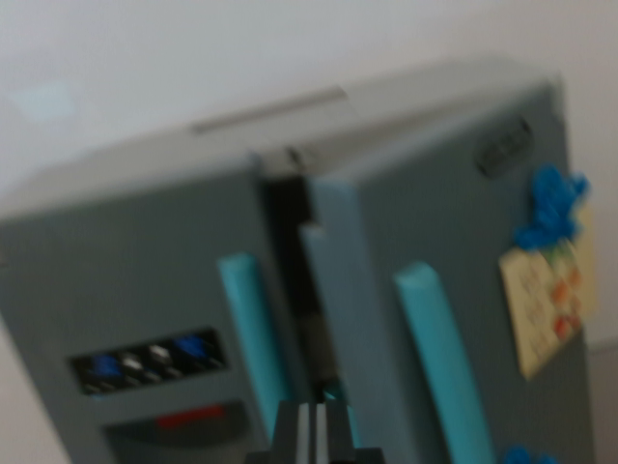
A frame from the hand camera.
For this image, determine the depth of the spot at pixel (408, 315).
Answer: The camera is 244 millimeters from the spot at pixel (408, 315).
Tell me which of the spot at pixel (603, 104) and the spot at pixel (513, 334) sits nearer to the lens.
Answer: The spot at pixel (513, 334) is closest.
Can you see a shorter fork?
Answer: No
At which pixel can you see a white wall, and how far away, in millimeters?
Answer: (193, 58), 470 millimeters
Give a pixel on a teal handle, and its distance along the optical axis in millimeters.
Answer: (248, 333), 301 millimeters
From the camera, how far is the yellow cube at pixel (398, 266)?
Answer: I can't tell, because I don't see any yellow cube.
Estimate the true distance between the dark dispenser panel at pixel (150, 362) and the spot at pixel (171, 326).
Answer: Roughly 25 millimeters in a straight line.
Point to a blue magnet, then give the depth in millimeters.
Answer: (550, 208), 300 millimeters
